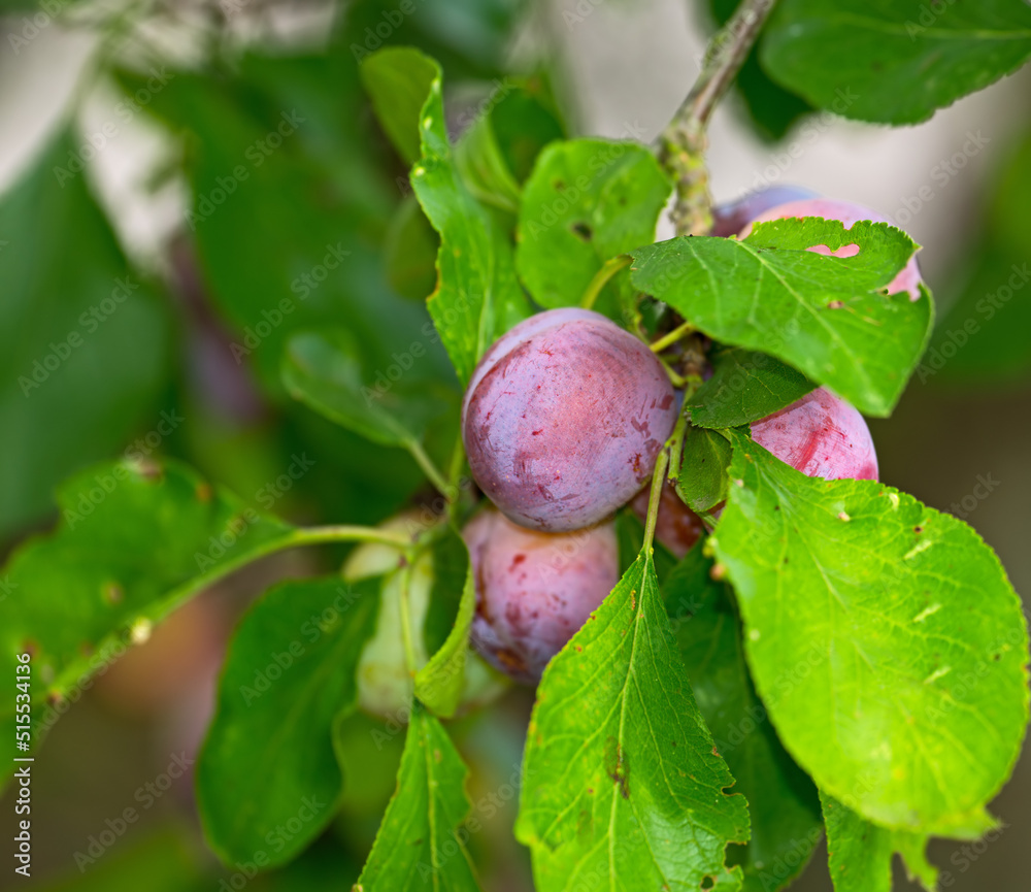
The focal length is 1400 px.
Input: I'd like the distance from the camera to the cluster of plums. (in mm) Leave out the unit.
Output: 249
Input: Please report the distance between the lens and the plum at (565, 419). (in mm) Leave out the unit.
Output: 247
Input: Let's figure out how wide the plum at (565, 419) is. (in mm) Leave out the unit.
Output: 39
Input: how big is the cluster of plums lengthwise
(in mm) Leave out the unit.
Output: 102
